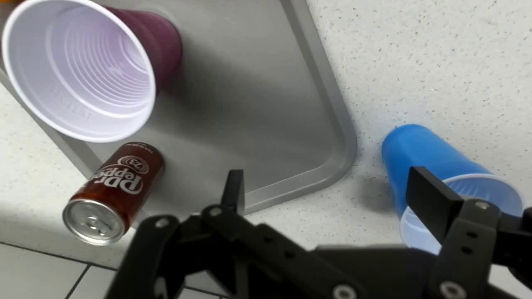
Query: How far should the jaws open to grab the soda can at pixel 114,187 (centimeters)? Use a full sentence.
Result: Edge to edge, the soda can at pixel 114,187 spans 5.5 centimeters.
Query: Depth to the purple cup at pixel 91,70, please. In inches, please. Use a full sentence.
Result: The z-distance from the camera to the purple cup at pixel 91,70 is 9.4 inches.
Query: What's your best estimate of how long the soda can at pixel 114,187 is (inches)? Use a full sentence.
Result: End to end, the soda can at pixel 114,187 spans about 4.5 inches.
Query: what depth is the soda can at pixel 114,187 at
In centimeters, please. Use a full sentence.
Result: Along the camera's viewing axis, the soda can at pixel 114,187 is 27.7 centimeters out.
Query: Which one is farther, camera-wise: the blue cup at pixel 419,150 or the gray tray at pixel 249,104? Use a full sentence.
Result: Of the blue cup at pixel 419,150 and the gray tray at pixel 249,104, the more distant from the viewpoint is the gray tray.
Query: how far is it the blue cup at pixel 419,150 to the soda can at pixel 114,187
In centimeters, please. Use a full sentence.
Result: From the blue cup at pixel 419,150 to the soda can at pixel 114,187 it is 27.6 centimeters.
